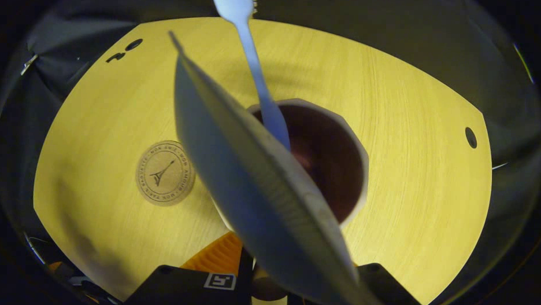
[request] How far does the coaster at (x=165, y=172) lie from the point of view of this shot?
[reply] 209mm
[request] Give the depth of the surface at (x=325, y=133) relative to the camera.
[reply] 98mm
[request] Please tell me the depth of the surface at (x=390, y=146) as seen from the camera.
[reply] 222mm
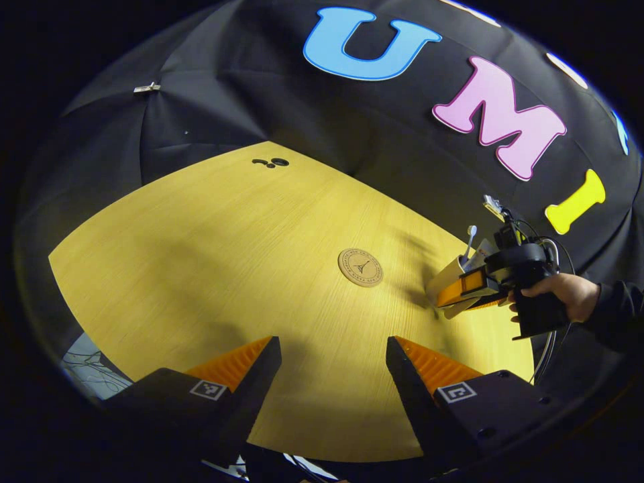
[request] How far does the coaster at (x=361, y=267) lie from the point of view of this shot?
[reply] 386mm
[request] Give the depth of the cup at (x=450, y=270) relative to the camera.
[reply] 357mm
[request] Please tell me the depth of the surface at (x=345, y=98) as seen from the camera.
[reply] 470mm
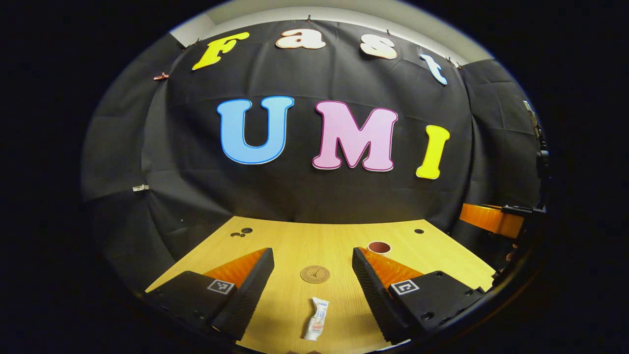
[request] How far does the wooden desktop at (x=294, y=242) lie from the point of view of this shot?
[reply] 581mm
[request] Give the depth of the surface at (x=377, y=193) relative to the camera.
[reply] 695mm
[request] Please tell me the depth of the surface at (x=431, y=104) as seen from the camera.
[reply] 535mm
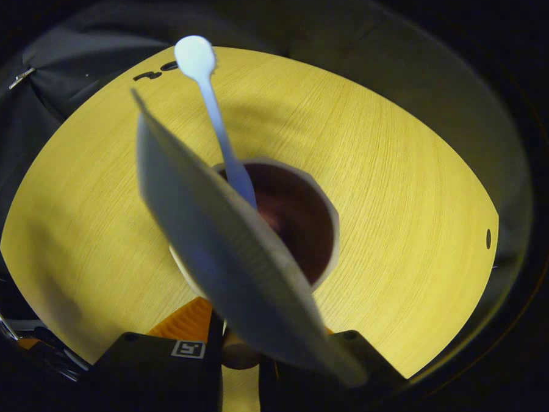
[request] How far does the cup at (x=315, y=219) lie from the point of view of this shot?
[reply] 100mm
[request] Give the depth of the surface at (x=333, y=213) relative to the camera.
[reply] 89mm
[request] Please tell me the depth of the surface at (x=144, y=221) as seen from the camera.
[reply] 180mm
